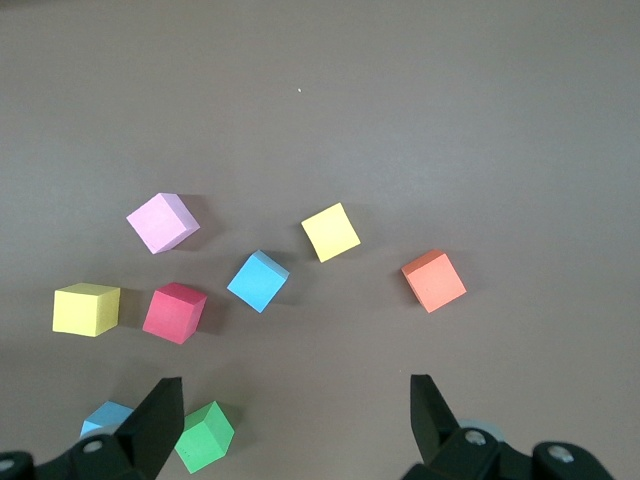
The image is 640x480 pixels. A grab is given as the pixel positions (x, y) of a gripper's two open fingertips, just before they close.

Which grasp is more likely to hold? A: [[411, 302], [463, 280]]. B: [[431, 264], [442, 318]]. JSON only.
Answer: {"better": "A", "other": "finger_hits_object"}

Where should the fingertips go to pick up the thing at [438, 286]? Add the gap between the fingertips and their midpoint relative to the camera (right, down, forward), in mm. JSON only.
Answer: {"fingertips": [[405, 294], [455, 265]], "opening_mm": 82, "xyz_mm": [156, 55, 558]}

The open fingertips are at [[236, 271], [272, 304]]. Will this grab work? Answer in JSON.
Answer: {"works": true}

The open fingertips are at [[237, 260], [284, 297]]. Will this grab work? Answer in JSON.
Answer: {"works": true}

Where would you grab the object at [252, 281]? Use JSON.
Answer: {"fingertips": [[239, 263], [282, 295]]}

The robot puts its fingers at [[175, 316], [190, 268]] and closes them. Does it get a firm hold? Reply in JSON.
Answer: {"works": false, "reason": "finger_hits_object"}

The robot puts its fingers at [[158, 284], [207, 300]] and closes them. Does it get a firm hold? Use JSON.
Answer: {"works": true}

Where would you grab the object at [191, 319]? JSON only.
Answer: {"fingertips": [[149, 302], [206, 316]]}

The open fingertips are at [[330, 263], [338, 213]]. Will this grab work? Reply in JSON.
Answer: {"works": false, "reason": "finger_hits_object"}

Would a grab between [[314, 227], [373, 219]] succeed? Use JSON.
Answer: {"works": false, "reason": "finger_hits_object"}

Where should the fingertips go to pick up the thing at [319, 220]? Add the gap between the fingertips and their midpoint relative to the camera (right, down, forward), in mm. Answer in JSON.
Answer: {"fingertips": [[306, 244], [355, 218]], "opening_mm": 78, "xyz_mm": [12, -15, 553]}

